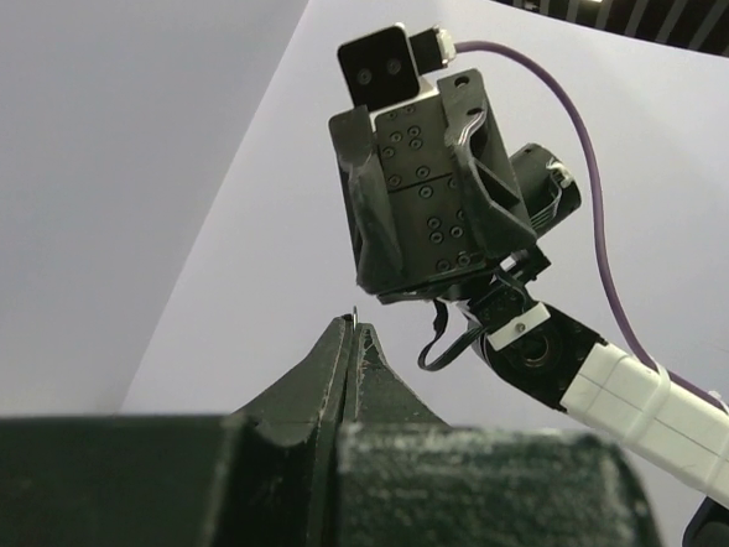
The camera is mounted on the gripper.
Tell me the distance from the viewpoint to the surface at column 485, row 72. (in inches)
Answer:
31.7 in
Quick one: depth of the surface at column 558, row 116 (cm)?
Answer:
76.0 cm
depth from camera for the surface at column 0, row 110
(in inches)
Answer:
20.5 in
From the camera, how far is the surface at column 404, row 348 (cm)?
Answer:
74.3 cm
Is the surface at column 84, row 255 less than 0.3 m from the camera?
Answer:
No
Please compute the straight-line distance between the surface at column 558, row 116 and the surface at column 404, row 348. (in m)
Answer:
0.437 m
